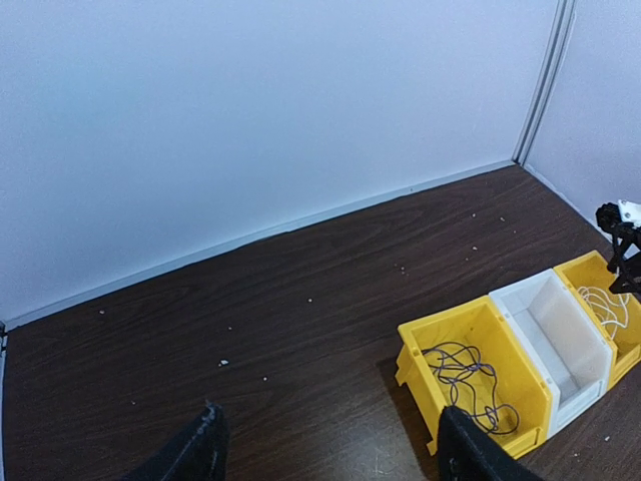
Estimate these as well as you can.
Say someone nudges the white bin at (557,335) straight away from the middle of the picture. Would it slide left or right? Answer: right
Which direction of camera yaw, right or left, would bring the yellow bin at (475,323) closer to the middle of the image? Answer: right
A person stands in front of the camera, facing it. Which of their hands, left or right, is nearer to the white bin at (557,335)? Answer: left
